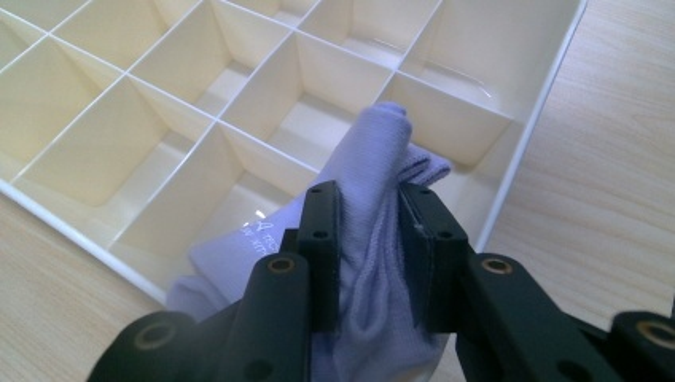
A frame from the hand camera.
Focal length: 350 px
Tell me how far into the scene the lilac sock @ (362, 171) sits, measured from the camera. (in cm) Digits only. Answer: 10
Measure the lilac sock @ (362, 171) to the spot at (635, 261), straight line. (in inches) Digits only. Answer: 7
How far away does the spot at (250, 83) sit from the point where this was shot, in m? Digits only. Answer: 0.16
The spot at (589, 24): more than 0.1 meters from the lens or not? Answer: Yes.
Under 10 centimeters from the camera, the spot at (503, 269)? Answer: Yes.
